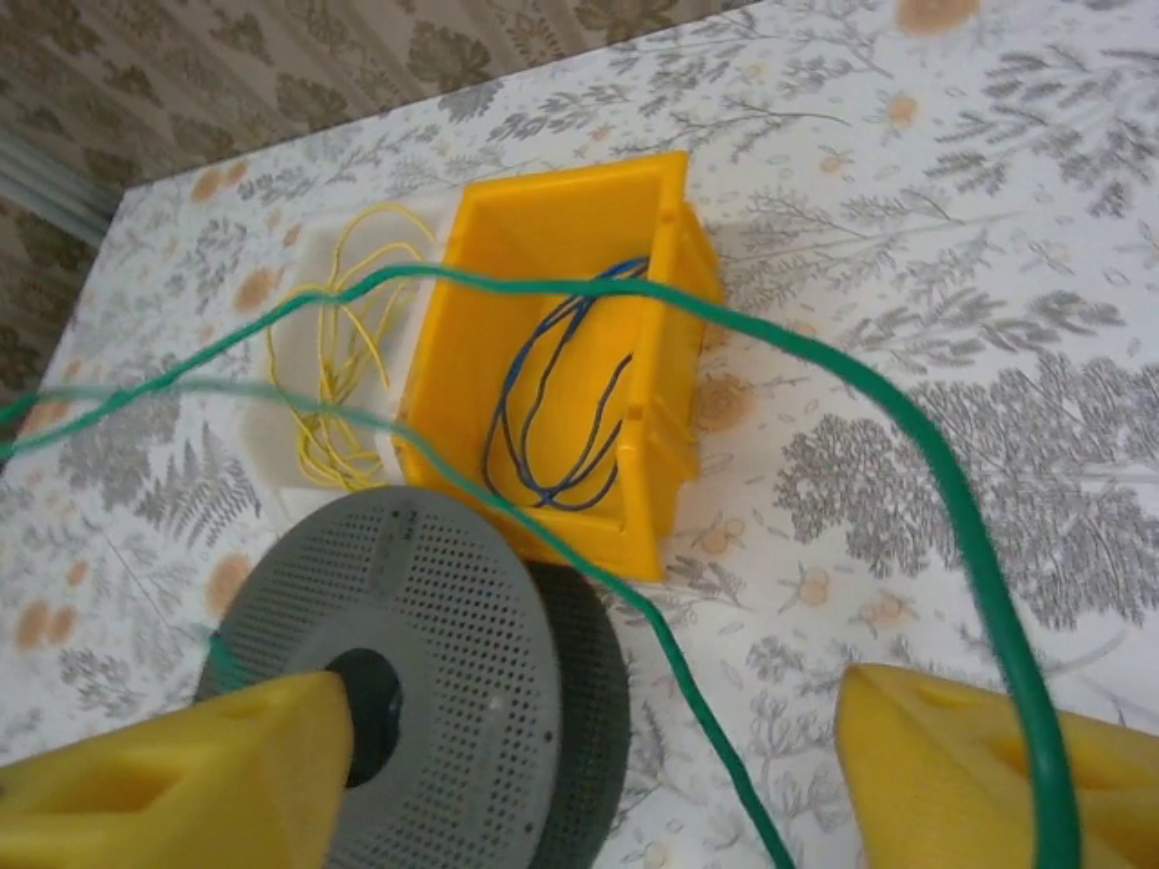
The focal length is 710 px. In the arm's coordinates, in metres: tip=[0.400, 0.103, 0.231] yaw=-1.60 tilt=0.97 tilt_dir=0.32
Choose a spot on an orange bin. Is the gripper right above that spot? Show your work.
Orange bin: at (471, 362)
Going straight down, the gripper lands at: (842, 745)
Error right in the image ~ -0.140 m
Error up in the image ~ 0.180 m
Image right, in the arm's axes = (cos(yaw), sin(yaw)) = (cos(-1.60), sin(-1.60)) = (-0.029, -1.000)
Image up, in the arm's axes = (-sin(yaw), cos(yaw)) = (1.000, -0.029)
Move = error right * image right + error up * image up = -0.140 * (-0.029, -1.000) + 0.180 * (1.000, -0.029) = (0.184, 0.135) m
Goal = tip + move = (0.400, 0.103) + (0.184, 0.135) = (0.584, 0.238) m
Distance to move = sqrt(0.184**2 + 0.135**2) = 0.228 m
Lined up (within 0.02 m)? 0.228 >= 0.02, so no
